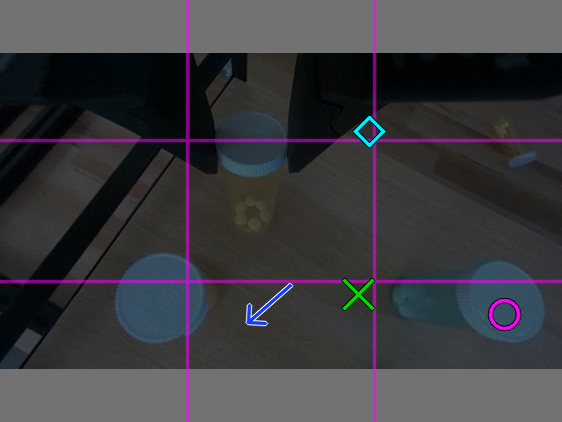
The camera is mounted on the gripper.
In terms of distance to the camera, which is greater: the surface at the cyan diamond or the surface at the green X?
The surface at the cyan diamond is further away.

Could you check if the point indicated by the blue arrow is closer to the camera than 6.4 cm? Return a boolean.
False

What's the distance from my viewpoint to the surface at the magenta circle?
Maybe 9.0 cm.

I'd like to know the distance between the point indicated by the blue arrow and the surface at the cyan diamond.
Close to 29.1 cm.

